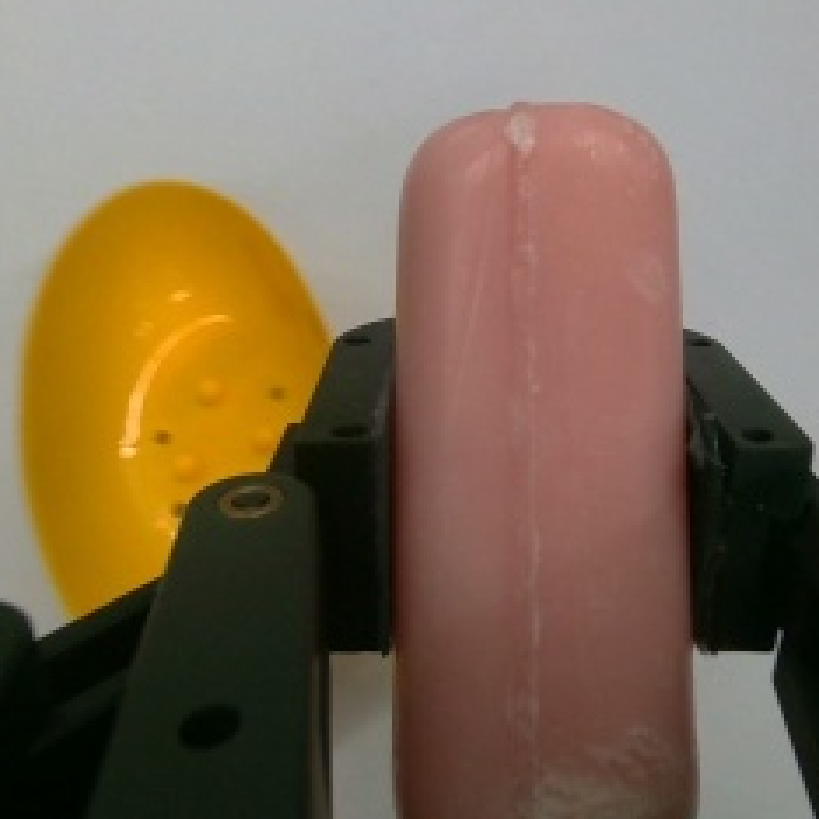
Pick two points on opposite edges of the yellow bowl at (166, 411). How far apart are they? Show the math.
Actual size ≈ 8.3 cm
Opposite edges: (25, 492), (275, 242)
Apparent size = sqrt((275 - 25)^2 + (492 - 242)^2) = 354 px
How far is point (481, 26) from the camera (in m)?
0.277
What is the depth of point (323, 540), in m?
0.081
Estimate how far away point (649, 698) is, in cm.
7.5
